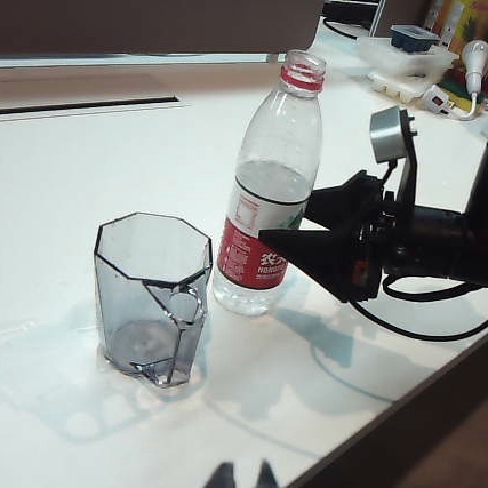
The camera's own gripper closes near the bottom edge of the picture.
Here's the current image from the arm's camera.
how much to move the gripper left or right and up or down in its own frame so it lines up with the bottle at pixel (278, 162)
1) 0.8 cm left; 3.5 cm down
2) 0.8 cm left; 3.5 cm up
1
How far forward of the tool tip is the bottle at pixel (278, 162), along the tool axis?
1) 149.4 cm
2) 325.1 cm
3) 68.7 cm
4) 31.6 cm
4
